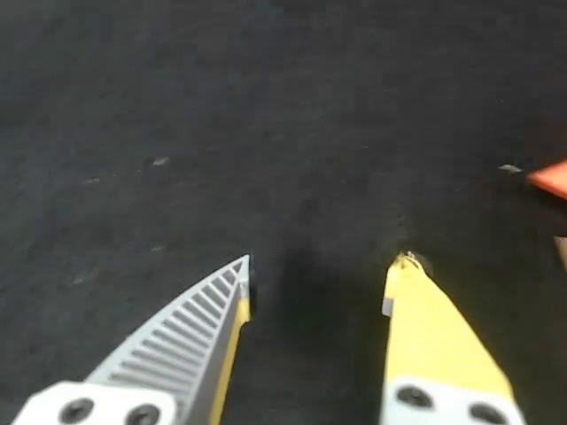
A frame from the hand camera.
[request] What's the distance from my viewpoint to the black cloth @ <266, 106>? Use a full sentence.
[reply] The black cloth @ <266, 106> has a depth from the camera of 13.8 cm.
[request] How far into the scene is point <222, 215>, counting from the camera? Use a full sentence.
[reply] The camera sees point <222, 215> at a depth of 14.0 cm.
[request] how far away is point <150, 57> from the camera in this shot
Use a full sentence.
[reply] By my estimate, point <150, 57> is 13.7 cm from the camera.
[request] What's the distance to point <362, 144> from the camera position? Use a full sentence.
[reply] Point <362, 144> has a depth from the camera of 13.9 cm.
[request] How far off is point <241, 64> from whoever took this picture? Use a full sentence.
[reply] Point <241, 64> appears at a camera distance of 13.8 cm.
